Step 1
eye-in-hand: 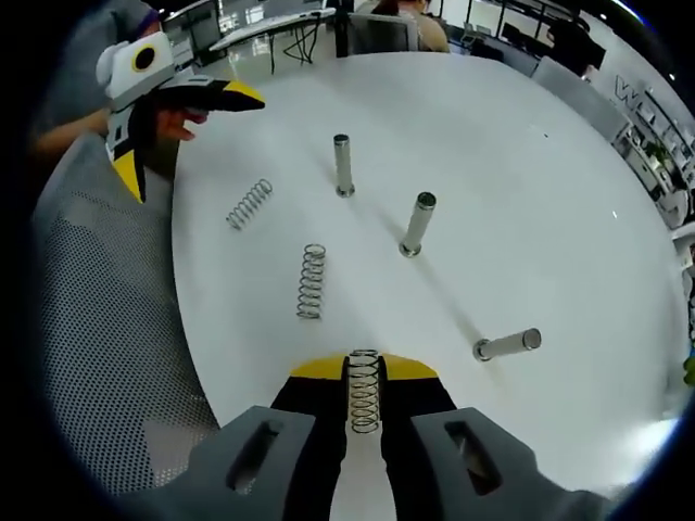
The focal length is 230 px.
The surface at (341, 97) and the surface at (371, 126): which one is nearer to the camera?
The surface at (371, 126)
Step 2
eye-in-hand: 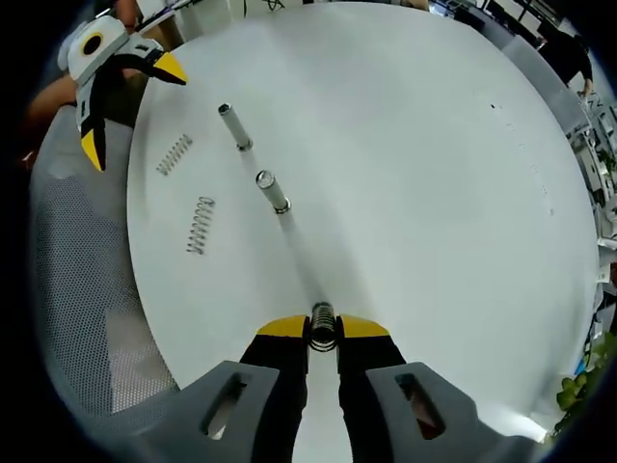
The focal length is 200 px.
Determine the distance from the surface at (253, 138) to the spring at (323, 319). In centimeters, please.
17.7 centimeters
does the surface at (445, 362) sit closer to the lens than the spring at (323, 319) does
No
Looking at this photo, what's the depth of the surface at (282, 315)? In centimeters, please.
15.2 centimeters
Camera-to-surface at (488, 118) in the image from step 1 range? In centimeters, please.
28.3 centimeters
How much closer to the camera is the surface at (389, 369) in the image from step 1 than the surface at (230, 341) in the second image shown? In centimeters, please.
5.6 centimeters
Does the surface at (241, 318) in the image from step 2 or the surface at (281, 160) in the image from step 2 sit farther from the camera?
The surface at (281, 160) in the image from step 2
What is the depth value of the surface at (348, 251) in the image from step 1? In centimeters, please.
17.4 centimeters
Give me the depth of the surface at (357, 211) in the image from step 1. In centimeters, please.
19.2 centimeters
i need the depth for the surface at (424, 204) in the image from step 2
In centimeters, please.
17.0 centimeters
